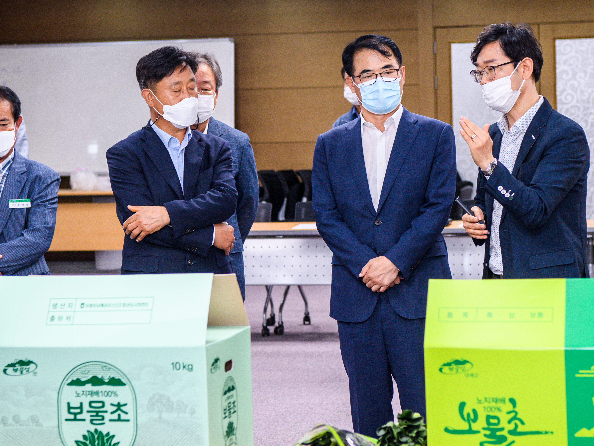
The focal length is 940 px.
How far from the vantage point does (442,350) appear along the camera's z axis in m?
1.83

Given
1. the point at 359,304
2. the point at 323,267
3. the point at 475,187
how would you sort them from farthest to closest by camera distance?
the point at 475,187 → the point at 323,267 → the point at 359,304

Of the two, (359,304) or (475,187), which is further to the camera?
(475,187)

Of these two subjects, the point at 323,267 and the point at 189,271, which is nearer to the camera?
the point at 189,271

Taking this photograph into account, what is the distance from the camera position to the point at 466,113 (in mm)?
10215

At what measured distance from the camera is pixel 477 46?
310 cm

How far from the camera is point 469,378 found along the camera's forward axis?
5.99 feet

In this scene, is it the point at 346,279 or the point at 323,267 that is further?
the point at 323,267

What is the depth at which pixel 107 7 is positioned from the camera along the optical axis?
10748 mm

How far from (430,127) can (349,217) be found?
1.28 feet

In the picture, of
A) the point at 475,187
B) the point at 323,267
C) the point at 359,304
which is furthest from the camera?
the point at 475,187

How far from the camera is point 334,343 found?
6609mm

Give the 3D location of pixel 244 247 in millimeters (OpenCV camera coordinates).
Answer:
(-344, 161, 6127)

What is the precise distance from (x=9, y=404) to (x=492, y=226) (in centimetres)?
170

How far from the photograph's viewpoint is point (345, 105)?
10.5m

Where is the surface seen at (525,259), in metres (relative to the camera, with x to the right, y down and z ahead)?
(0.71, 0.11, 2.93)

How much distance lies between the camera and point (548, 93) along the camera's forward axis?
392 inches

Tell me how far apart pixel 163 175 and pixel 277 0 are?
24.3 ft

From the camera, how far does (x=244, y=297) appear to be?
26.5ft

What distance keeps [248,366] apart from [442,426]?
46 centimetres

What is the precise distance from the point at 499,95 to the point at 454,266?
3556mm

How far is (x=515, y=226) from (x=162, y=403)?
4.85 ft

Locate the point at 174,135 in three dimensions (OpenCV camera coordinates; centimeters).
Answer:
(-45, -32, 346)
